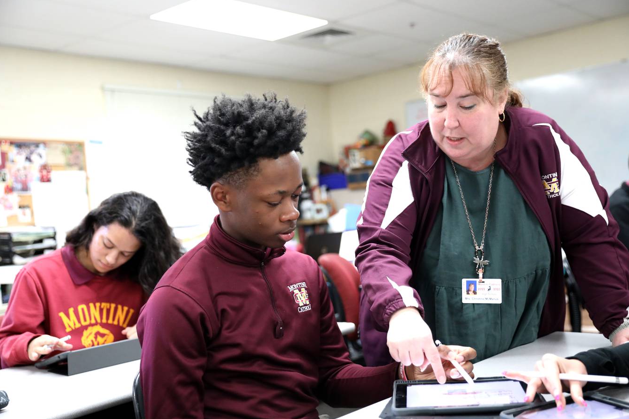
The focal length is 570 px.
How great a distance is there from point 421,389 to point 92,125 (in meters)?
4.59

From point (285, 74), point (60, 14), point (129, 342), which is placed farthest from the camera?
point (285, 74)

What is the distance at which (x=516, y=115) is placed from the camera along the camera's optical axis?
1.43 m

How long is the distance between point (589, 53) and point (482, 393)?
189 inches

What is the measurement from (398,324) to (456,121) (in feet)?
1.60

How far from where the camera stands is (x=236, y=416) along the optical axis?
1.18 m

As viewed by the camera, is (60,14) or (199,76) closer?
(60,14)

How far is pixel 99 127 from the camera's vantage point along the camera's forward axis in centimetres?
501

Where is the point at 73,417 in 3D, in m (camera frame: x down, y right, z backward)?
(0.51, -0.59, -1.41)

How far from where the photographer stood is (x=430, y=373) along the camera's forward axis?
3.88 feet

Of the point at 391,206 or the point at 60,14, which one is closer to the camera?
the point at 391,206

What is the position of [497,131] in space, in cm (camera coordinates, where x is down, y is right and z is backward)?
(-19, 44, -138)

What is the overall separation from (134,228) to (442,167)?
1.22 m

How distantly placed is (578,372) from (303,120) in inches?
30.6

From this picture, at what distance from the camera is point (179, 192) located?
5.58 metres

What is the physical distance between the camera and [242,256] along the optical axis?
1265 millimetres

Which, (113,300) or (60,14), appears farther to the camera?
(60,14)

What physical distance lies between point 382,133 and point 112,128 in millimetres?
2934

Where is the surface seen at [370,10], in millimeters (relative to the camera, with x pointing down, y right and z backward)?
(-1469, 415, -4233)

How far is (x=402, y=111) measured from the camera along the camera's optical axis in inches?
247

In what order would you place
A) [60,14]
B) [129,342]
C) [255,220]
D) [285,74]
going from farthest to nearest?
[285,74], [60,14], [129,342], [255,220]

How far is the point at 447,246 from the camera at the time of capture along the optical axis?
4.45 ft

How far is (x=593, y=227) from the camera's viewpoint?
138 cm
